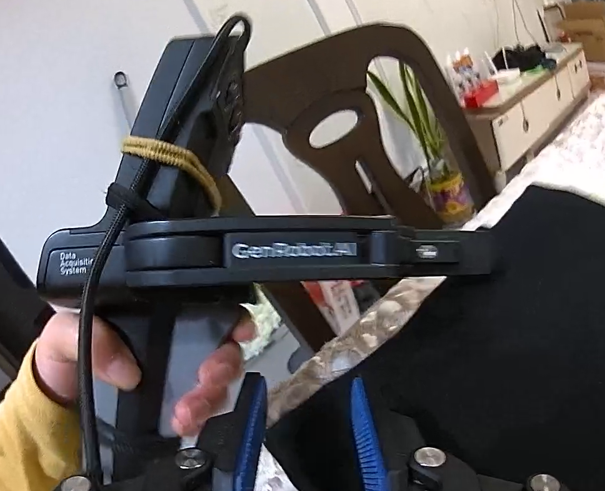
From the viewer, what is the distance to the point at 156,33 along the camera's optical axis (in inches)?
39.40

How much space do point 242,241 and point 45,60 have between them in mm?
1154

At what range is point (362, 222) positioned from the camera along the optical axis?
12.8cm

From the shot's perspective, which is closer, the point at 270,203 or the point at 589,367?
the point at 589,367

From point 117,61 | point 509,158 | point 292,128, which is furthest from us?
point 509,158

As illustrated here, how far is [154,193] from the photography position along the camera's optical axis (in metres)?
0.151

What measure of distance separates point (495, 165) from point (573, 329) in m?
1.616

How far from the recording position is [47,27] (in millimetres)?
812

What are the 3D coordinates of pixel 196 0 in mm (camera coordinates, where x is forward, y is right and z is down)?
(1047, -340, -812)

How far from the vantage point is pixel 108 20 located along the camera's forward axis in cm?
90.5

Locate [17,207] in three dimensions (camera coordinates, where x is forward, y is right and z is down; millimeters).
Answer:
(884, -811, -134)

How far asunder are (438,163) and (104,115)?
4.420 feet

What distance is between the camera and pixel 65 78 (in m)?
0.889

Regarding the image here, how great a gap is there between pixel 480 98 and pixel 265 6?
962 millimetres

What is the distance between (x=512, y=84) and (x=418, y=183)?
0.708 m

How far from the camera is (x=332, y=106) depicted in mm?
470

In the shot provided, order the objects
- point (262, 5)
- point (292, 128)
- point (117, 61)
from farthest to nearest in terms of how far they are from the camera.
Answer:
point (262, 5), point (117, 61), point (292, 128)

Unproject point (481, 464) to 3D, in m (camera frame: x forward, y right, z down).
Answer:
(0.112, 0.065, 0.077)

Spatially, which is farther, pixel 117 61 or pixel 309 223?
pixel 117 61

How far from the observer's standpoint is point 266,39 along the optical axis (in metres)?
1.228

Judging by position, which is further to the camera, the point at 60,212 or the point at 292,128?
the point at 60,212

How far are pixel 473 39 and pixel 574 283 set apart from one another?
215.9cm

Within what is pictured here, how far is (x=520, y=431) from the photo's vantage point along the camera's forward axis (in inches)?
4.47
